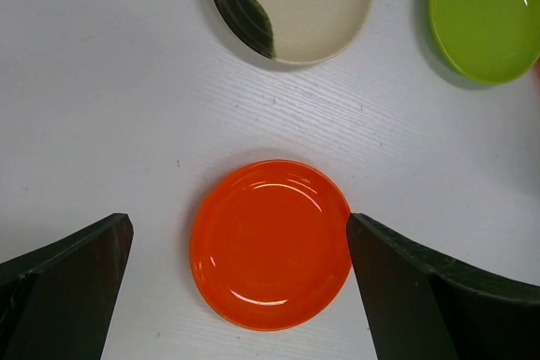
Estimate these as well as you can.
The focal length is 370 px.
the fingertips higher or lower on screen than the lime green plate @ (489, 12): Lower.
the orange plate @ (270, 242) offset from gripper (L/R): Right 0.023 m.
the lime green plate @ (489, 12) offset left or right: Right 0.249 m.
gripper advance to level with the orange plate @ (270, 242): 0.079 m.
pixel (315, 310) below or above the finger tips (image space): Below.
